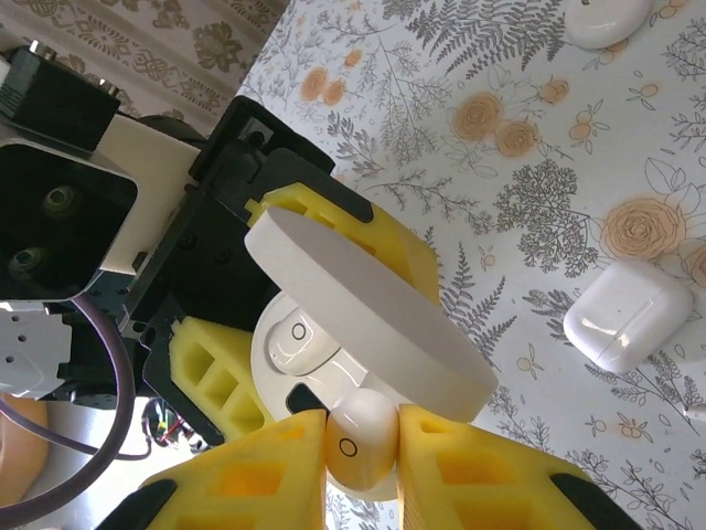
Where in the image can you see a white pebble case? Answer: (601, 20)
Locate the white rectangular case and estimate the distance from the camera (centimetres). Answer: (627, 315), 22 cm
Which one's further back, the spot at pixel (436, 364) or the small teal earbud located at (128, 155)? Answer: I don't see any small teal earbud in this image.
